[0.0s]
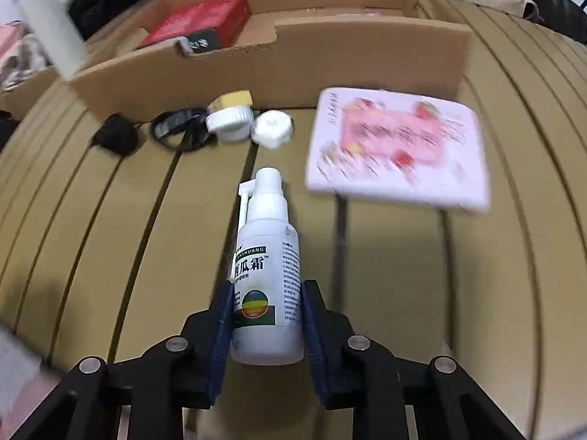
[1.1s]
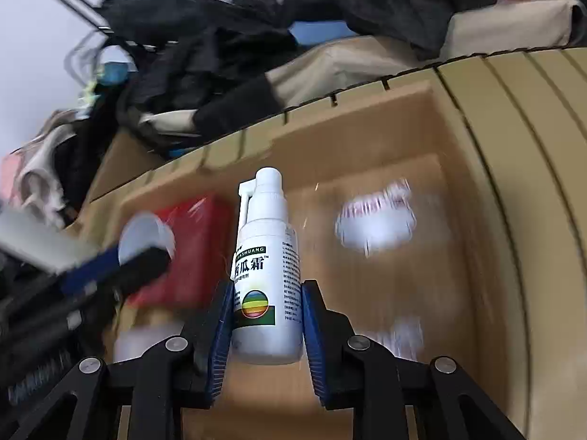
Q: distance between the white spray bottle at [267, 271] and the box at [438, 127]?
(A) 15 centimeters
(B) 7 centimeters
(A) 15 centimeters

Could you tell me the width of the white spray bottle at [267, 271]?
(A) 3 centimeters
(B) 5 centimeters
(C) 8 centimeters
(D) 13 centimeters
(A) 3 centimeters

